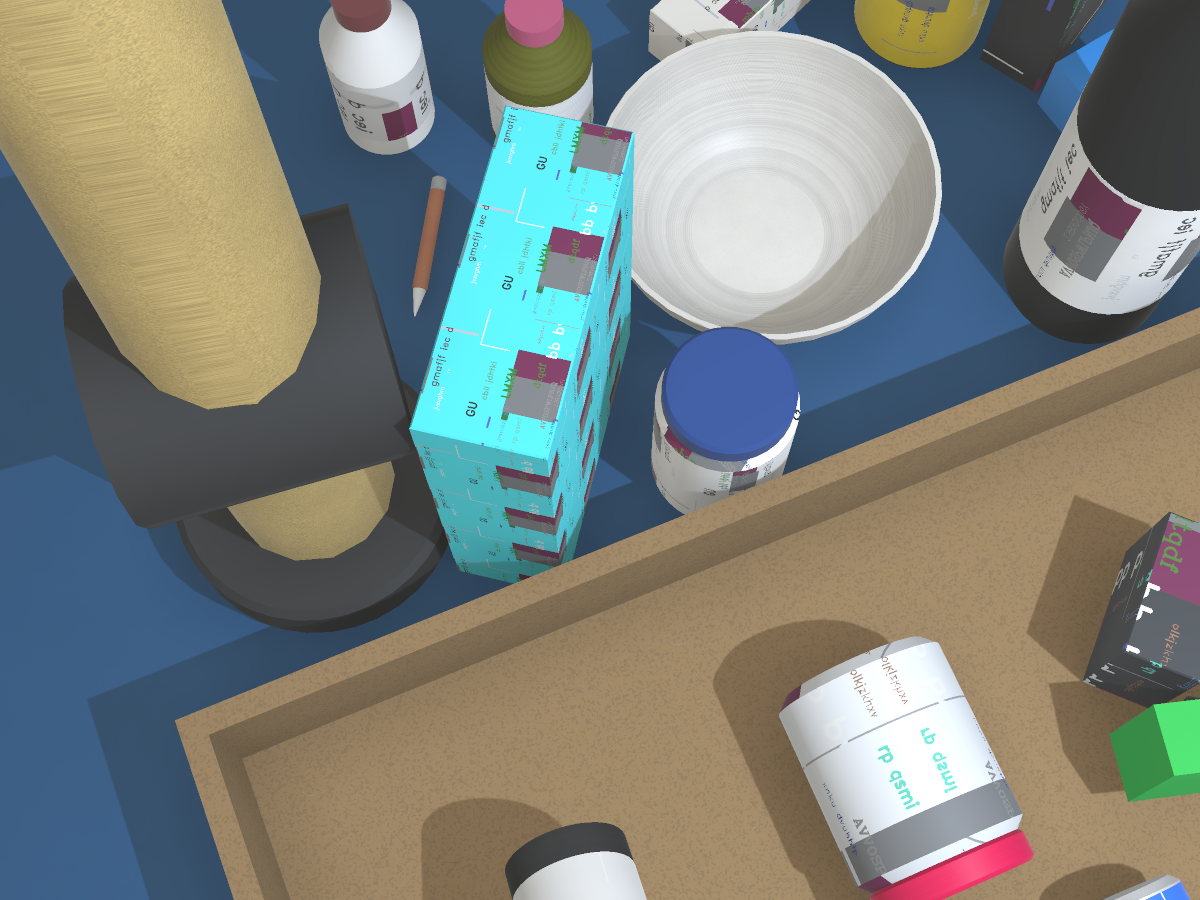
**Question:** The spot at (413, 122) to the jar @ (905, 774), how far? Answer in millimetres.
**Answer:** ~448 mm

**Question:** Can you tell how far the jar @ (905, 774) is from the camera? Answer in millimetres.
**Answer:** ~733 mm

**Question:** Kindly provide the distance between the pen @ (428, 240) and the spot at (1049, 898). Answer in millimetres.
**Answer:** ~473 mm

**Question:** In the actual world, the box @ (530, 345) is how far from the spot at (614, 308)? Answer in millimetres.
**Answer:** ~125 mm

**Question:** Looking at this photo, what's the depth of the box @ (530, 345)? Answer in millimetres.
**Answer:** ~661 mm

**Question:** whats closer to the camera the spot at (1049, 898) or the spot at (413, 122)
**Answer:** The spot at (1049, 898)

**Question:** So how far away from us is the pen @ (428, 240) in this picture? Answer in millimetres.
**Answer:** ~909 mm

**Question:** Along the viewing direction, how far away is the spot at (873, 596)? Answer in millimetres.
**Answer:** ~845 mm

